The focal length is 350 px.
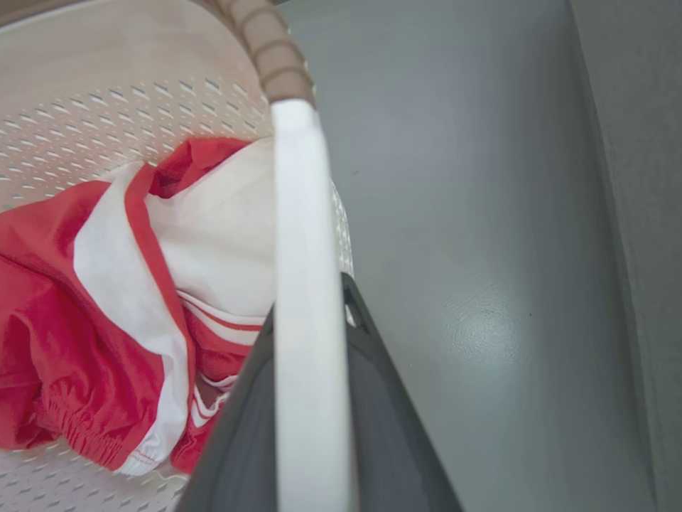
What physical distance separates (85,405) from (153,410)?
35 millimetres

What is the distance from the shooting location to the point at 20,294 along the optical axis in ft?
0.557

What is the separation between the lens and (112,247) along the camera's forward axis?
0.158m

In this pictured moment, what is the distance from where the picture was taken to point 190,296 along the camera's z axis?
0.174m

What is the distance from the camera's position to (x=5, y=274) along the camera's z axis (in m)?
0.174

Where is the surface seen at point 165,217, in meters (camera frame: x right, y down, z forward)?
(-0.092, -0.020, 0.174)

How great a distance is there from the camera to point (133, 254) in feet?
0.527

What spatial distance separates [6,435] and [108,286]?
0.122m

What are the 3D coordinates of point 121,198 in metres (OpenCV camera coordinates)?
(-0.109, -0.029, 0.161)

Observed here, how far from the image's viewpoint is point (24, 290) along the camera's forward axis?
0.171 meters

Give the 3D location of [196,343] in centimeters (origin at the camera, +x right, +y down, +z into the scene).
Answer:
(-7.9, 4.8, 18.3)

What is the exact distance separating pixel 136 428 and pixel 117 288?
3.24 inches

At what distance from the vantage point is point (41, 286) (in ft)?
0.563

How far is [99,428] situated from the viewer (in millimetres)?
168

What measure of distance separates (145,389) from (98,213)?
9.9cm

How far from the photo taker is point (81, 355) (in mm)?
170

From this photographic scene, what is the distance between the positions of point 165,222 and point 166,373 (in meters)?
0.082
